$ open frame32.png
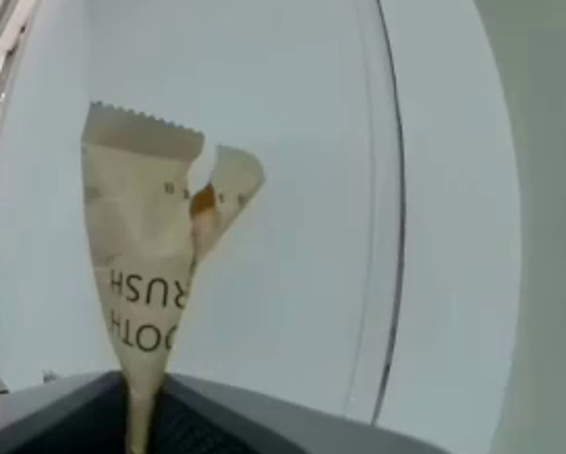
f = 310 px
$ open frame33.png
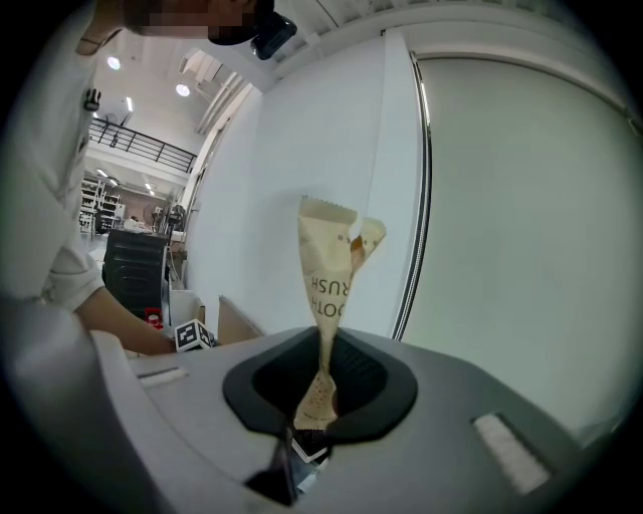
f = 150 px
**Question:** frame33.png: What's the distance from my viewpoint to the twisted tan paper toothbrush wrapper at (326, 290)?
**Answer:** ~9.4 centimetres.

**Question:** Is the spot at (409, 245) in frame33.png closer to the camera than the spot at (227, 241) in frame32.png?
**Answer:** Yes.

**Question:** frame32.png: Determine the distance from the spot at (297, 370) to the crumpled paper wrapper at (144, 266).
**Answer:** ~28.4 centimetres.

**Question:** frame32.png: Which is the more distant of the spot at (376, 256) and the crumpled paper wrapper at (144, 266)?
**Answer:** The spot at (376, 256).

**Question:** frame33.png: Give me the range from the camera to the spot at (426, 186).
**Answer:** ~41.6 centimetres.

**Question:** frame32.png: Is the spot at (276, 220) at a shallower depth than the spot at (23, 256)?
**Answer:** Yes.

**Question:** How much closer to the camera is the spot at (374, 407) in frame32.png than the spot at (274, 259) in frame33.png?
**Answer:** 20.2 centimetres.

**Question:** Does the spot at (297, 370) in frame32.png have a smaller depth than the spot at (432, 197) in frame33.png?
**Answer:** Yes.

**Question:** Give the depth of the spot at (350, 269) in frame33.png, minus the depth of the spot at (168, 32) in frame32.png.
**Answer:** -46.6 centimetres.

